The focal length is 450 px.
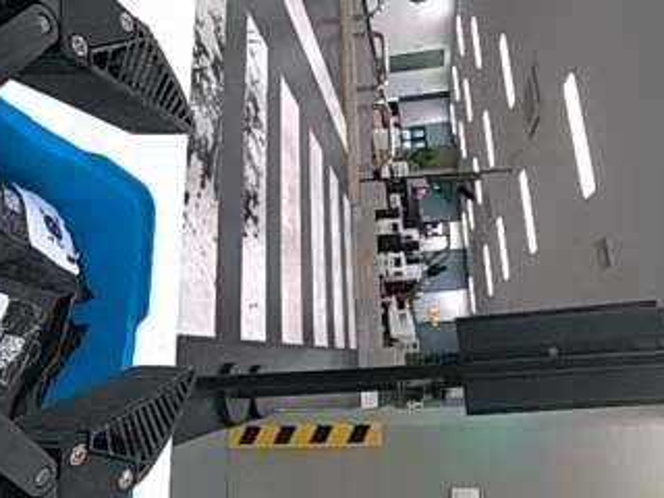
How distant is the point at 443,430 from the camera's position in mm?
2202

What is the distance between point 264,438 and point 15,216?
2.31 metres

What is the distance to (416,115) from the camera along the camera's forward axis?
32.274ft

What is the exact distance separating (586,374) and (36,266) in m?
1.59

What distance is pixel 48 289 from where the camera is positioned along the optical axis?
1.060 ft

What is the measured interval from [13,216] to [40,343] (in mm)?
87

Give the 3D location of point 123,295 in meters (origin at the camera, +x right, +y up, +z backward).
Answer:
(-0.182, -0.041, -0.402)

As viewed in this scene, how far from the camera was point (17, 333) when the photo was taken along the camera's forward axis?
0.965 ft

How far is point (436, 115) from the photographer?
9.94 meters

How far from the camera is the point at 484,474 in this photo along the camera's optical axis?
211.8cm

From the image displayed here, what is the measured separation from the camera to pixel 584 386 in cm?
145.3

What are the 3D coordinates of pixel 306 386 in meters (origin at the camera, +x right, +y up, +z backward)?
(-0.094, -0.512, -1.679)

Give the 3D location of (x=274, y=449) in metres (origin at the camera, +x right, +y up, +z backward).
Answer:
(-0.293, -1.042, -2.356)

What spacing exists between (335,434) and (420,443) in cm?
43.7

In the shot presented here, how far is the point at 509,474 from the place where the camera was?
82.37 inches

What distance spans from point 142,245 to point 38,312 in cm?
11.8

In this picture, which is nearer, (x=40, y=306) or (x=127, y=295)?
(x=40, y=306)

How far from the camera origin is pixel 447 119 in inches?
391.86

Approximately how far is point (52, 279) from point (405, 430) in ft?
7.19
